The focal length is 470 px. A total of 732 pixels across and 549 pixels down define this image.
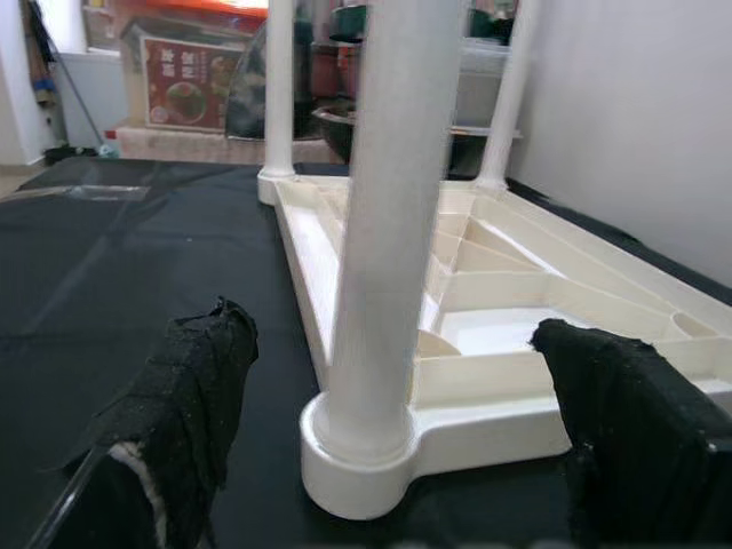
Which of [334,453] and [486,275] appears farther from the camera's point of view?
[486,275]

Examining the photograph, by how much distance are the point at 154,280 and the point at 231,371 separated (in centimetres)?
34.0

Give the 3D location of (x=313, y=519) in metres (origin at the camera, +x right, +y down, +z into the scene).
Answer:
(-0.024, 0.105, 0.200)

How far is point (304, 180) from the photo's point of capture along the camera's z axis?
2.078 feet

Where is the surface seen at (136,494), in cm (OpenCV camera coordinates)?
(-2.9, 2.8, 5.9)

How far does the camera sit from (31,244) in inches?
16.93

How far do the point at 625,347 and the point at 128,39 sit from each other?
1.205 meters

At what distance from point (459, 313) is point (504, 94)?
41.7 cm

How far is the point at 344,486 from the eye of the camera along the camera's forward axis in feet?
0.631

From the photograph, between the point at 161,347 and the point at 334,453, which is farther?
the point at 334,453

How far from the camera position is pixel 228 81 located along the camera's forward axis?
106.7 centimetres

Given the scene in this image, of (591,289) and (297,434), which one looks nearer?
(297,434)

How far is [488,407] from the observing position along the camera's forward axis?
0.754 ft

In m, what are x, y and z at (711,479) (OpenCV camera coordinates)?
(0.044, 0.026, 0.060)

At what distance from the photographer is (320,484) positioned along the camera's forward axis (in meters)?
0.198

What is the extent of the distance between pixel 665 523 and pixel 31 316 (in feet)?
1.242

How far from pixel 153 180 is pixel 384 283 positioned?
612 millimetres

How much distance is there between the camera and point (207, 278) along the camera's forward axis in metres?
0.405

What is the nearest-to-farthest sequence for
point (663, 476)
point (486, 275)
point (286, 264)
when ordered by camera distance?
point (663, 476), point (486, 275), point (286, 264)

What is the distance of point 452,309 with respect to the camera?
0.374 metres

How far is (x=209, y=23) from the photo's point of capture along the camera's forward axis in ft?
3.352

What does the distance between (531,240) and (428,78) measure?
1.369ft

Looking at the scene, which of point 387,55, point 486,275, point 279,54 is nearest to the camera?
point 387,55
